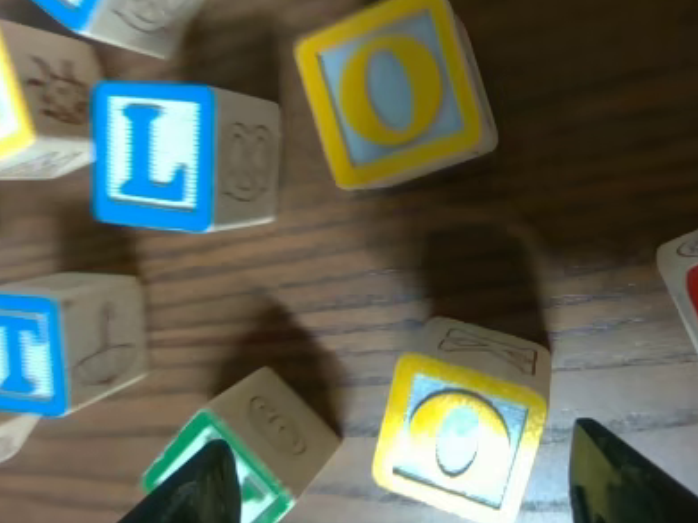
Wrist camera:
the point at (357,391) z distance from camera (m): 0.150
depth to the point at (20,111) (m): 0.136
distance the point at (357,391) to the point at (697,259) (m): 0.086
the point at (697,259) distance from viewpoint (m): 0.093
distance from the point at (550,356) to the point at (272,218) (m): 0.075
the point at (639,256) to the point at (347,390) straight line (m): 0.078
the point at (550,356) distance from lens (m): 0.129
